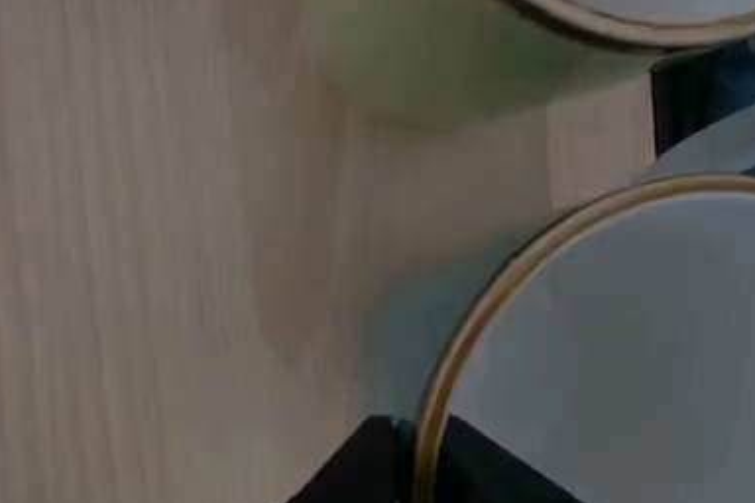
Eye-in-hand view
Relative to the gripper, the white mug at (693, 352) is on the right.
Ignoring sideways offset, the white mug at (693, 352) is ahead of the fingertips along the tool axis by 1.9 cm.
